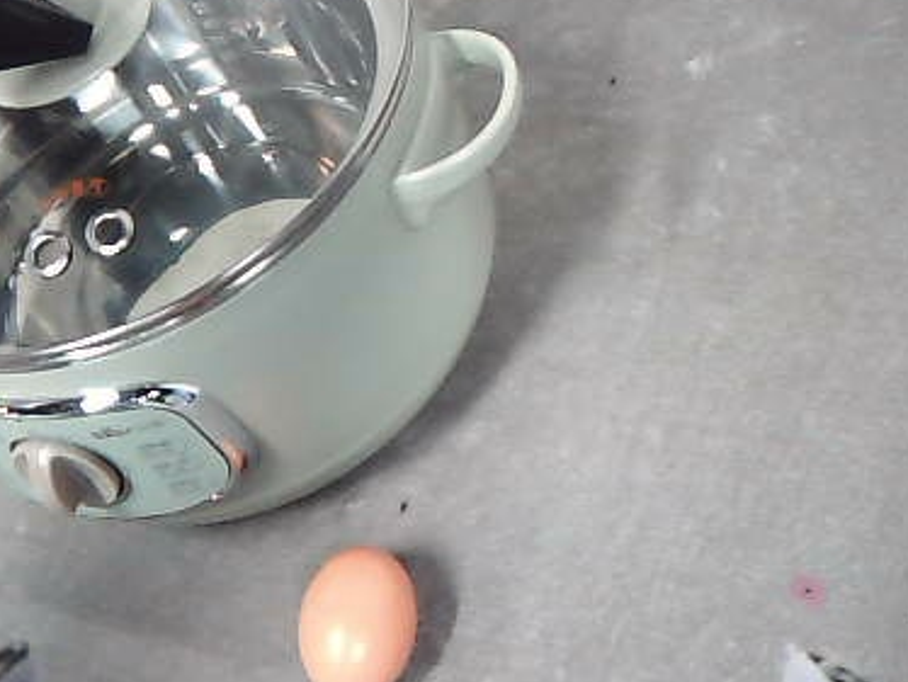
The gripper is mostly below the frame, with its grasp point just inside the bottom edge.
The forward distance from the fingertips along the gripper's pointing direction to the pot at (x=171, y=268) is 38.7 cm.
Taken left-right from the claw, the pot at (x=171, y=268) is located 12.1 cm left.
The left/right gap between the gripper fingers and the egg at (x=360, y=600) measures 2.7 cm left.
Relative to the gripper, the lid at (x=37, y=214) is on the left.
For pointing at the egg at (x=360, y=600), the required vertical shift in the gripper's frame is down.
